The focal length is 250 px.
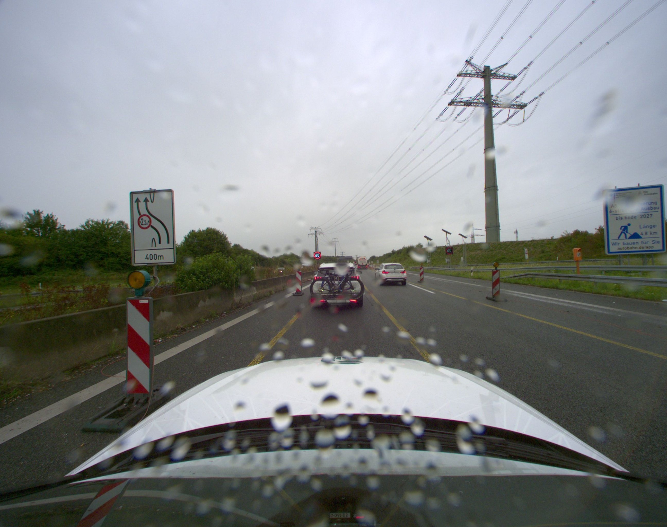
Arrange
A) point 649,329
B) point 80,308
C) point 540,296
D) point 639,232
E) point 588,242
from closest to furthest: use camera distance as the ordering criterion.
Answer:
point 80,308 → point 649,329 → point 540,296 → point 639,232 → point 588,242

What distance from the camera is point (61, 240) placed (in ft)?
140

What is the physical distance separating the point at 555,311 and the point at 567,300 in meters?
2.81

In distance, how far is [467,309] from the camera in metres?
7.79

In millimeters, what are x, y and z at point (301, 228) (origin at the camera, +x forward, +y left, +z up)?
(12435, 1816, 1671)

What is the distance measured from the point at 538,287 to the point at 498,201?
72.5m

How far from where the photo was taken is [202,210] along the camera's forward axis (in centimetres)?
705

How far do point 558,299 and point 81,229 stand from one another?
68.2 m

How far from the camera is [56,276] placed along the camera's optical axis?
40.7 metres

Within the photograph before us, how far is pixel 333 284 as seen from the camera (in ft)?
25.8

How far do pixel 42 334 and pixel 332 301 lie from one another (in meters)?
5.65

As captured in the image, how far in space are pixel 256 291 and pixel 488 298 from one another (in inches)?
383

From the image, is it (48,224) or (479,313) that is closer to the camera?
(479,313)

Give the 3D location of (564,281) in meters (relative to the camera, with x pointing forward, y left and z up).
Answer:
(14.07, -12.74, -1.06)

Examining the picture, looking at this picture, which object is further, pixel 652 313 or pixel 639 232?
pixel 639 232

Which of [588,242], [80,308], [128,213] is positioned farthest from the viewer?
[588,242]

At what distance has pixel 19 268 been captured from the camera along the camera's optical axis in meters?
37.4

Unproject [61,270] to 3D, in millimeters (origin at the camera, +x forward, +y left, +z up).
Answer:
(42814, 47433, -1404)

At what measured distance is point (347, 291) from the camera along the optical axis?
819 centimetres

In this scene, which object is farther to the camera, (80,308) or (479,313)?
(479,313)

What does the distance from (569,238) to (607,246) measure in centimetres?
4415

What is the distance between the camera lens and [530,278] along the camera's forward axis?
1635 centimetres

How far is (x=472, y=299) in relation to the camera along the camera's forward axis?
994 cm
